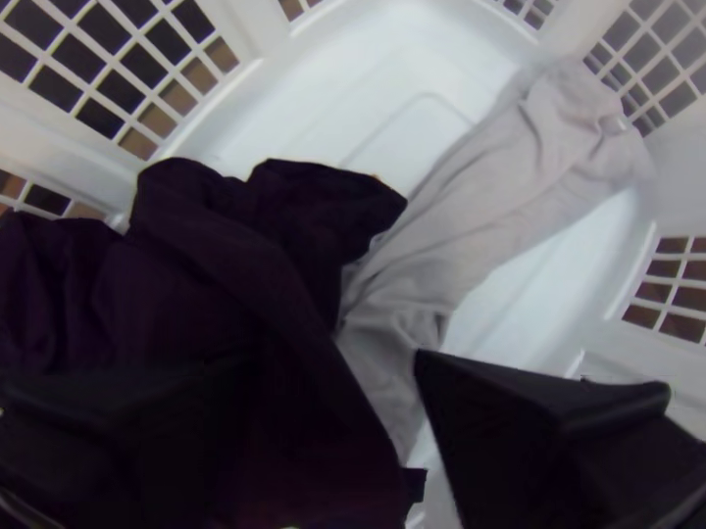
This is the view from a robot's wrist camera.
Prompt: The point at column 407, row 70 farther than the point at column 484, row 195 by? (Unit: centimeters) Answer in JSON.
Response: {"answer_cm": 3.0}

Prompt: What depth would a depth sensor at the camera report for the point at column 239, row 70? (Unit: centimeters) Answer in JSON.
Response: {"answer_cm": 20.4}

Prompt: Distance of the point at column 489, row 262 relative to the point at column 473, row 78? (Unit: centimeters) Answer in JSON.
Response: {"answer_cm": 14.6}

